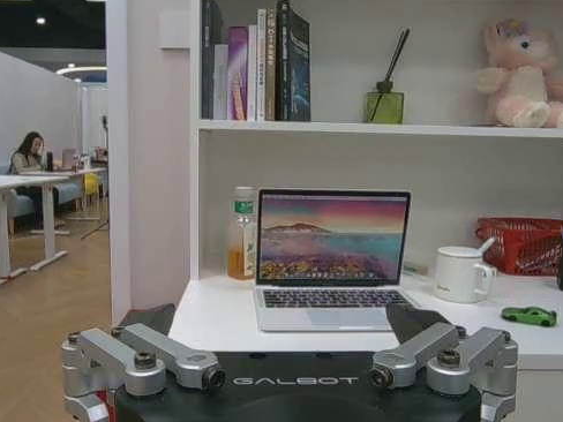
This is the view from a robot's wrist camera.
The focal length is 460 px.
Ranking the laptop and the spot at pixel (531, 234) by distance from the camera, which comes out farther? Looks like the spot at pixel (531, 234).
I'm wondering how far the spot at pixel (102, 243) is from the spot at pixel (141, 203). approx 3572 mm
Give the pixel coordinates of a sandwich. No sandwich in view, so I can't say.
